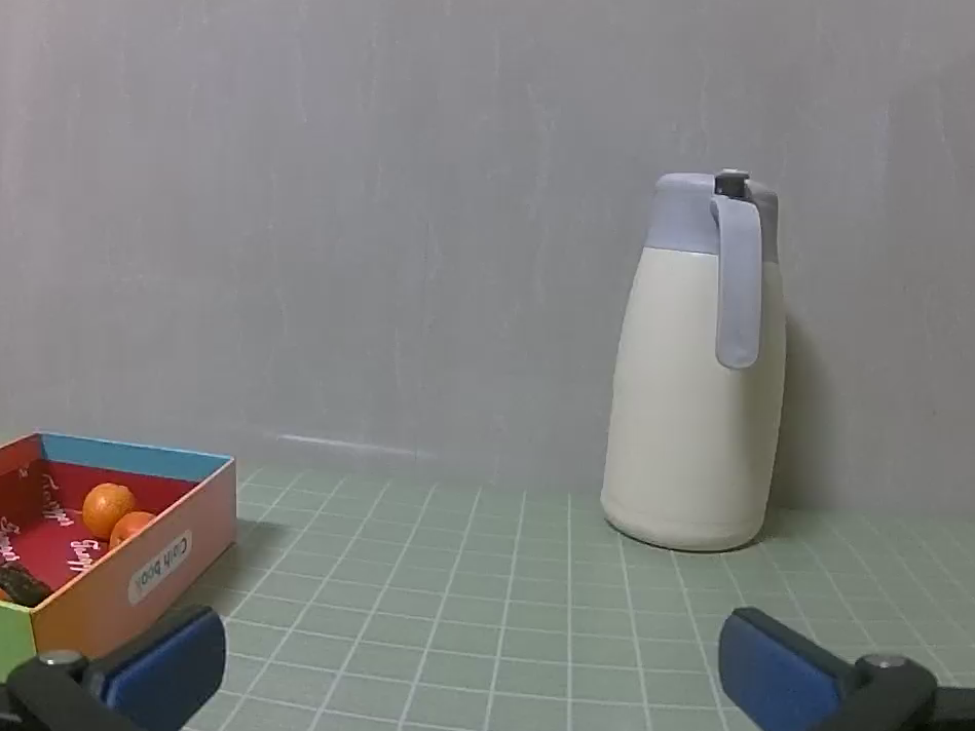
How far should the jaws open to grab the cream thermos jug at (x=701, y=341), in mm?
Just about 118 mm.
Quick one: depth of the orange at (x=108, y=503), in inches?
Estimated at 17 in.
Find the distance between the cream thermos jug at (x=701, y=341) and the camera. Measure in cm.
49 cm, roughly.
